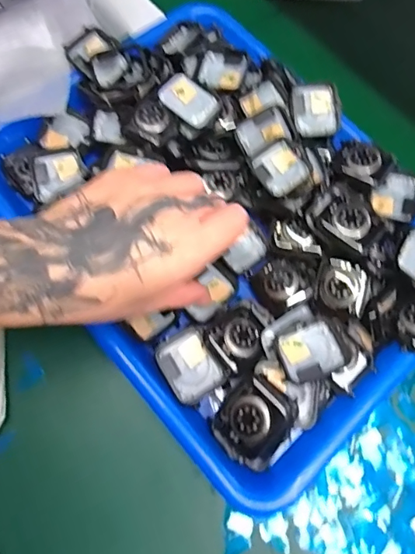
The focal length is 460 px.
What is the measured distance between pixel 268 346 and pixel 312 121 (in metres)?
0.179

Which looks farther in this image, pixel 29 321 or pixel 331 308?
pixel 331 308

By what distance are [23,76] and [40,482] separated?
0.936ft

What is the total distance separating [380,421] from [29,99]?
0.355 meters

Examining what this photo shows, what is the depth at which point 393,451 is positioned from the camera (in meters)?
0.315

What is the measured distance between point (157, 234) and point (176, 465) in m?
0.170

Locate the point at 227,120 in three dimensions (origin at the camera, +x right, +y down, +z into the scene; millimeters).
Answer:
(16, -123, 349)

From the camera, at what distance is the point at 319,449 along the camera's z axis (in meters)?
0.294

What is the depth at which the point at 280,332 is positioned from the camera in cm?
30.8

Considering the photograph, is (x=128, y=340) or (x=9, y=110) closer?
(x=128, y=340)

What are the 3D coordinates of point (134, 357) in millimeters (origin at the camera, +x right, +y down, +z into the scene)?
(-47, 51, 311)

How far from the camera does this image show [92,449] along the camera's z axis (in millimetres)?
335

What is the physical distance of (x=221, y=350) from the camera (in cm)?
30.7

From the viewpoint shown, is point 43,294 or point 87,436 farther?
point 87,436

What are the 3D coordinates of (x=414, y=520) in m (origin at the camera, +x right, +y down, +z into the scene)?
(0.135, 0.156, 0.306)

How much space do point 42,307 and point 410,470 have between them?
25.6 cm

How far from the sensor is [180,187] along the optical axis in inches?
10.87

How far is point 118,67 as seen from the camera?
35.6 cm

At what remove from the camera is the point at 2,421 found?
316 mm

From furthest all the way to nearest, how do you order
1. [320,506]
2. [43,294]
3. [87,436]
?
[87,436] > [320,506] > [43,294]

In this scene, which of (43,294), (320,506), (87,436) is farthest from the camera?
(87,436)

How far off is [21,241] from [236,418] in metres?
0.159

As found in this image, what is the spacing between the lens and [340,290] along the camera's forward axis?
313 mm
